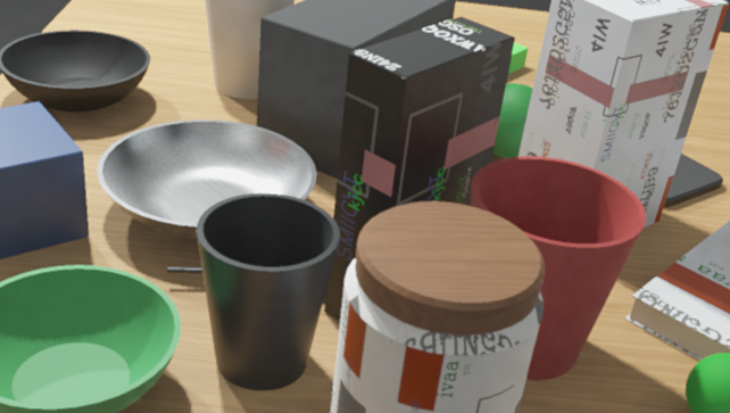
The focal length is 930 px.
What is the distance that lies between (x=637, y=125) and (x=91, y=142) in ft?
1.233

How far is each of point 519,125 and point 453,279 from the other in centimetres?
35.6

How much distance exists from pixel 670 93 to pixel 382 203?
8.92 inches

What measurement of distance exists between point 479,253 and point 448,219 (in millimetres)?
25

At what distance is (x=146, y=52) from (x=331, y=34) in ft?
0.602

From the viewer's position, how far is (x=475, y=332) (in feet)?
1.096

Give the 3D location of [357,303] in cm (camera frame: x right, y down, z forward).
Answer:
(-0.3, 3.7, 35.2)

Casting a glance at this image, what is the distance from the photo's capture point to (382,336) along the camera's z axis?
0.341 m

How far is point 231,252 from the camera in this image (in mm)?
477

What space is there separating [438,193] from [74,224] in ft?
0.729

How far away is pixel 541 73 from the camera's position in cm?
59.2

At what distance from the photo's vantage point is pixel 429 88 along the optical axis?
446 mm

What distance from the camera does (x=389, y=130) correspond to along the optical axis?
44.6cm

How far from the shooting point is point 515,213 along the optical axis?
52.0 cm

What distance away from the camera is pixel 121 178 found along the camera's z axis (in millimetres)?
599

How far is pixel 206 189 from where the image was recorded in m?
0.622

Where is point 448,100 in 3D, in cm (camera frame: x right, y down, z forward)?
(4.2, -5.2, 46.4)

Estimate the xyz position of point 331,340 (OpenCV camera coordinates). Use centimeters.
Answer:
(-1.8, 7.3, 50.8)
